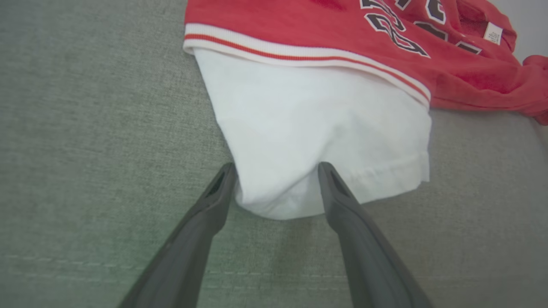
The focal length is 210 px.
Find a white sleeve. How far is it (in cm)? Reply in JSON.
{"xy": [316, 124], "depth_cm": 12.0}
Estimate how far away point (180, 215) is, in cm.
9.6
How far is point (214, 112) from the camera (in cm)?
11.1
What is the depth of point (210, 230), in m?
0.077
